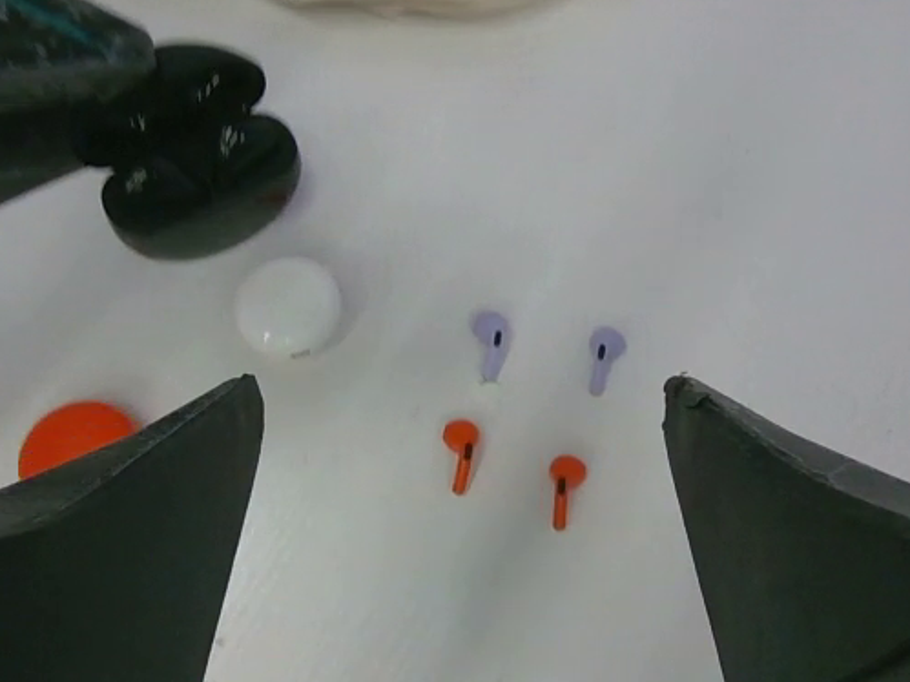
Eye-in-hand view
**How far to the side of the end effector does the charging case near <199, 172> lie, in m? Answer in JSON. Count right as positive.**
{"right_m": -0.061}

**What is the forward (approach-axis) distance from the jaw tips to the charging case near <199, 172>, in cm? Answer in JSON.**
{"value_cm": 4.8}

